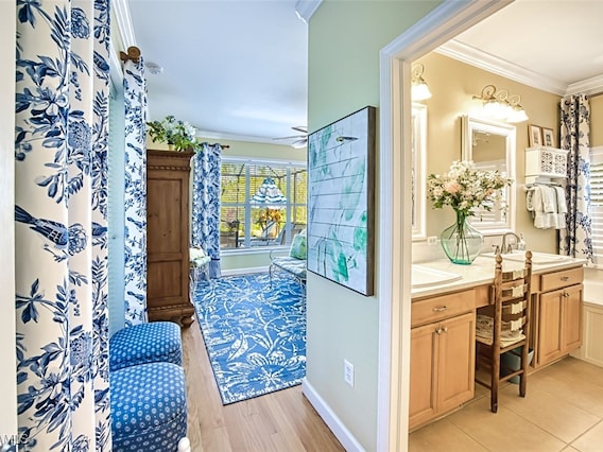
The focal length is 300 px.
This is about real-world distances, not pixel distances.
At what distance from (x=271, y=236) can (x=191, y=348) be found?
3442 millimetres

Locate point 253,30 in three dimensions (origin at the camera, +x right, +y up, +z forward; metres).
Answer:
(-0.37, 1.48, 2.25)

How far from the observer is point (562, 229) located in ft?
10.5

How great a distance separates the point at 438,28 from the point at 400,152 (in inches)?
18.2

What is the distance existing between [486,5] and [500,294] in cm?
162

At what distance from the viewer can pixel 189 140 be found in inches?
124

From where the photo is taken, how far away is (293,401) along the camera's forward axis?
202 centimetres

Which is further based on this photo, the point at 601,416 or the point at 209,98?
the point at 209,98

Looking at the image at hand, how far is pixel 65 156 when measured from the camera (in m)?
0.64

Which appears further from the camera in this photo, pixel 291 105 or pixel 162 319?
pixel 291 105

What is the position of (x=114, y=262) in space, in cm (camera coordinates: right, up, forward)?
(-150, -29, 235)

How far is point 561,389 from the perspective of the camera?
2.22m

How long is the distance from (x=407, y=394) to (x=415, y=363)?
11.1 inches

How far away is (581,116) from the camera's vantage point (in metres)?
3.09

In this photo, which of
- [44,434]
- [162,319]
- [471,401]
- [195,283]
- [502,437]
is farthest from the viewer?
[195,283]

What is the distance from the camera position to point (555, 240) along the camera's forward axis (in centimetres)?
327

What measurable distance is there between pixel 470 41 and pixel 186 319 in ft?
12.1

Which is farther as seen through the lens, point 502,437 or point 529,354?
point 529,354

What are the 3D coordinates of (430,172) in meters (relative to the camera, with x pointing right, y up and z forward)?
(1.03, 0.43, 2.41)

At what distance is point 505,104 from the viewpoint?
8.91 ft

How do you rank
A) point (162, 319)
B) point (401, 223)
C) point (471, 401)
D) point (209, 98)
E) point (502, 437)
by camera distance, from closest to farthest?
point (401, 223), point (502, 437), point (471, 401), point (162, 319), point (209, 98)

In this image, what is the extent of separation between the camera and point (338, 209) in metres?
1.67

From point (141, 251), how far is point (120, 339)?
33.8 inches
